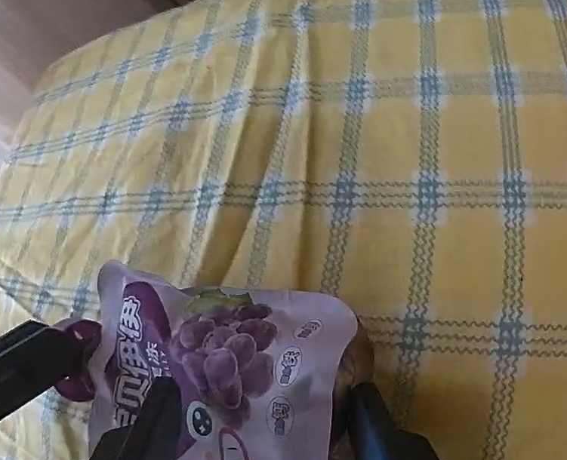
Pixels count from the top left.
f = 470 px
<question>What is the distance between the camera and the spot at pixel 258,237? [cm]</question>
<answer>17.9 cm.</answer>
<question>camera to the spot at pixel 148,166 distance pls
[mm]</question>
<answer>I'd say 223 mm.</answer>
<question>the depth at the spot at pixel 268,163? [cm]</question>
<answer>That's 19.2 cm.</answer>
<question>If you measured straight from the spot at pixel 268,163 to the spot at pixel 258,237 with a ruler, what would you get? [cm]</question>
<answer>~3.4 cm</answer>
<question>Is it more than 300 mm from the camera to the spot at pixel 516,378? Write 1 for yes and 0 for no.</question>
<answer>0</answer>
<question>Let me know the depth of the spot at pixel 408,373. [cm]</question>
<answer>Its depth is about 13.5 cm.</answer>
